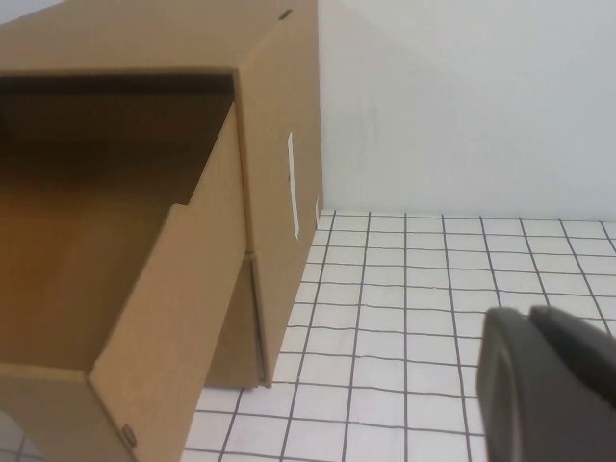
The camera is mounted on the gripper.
The distance from the camera to the point at [139, 372] is 267 mm.
A string stretched from the outer cardboard sleeve @ [279, 115] to the plain white wall @ [462, 95] would measure 288 mm.
Comparing the outer cardboard sleeve @ [279, 115] with the plain white wall @ [462, 95], the object at greater depth is the plain white wall.
